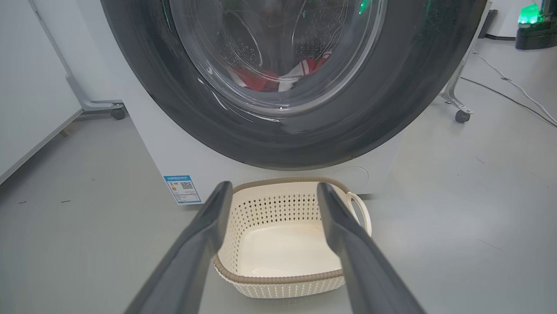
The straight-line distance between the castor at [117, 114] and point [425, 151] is 55.8 inches.
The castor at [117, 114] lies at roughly 41.9 inches from the camera.
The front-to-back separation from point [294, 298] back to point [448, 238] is 3.4 inches.
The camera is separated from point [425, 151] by 31.3 inches.
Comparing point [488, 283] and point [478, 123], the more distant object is point [478, 123].
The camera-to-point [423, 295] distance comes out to 16.7 inches.
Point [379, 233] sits 21.2 inches from the camera.
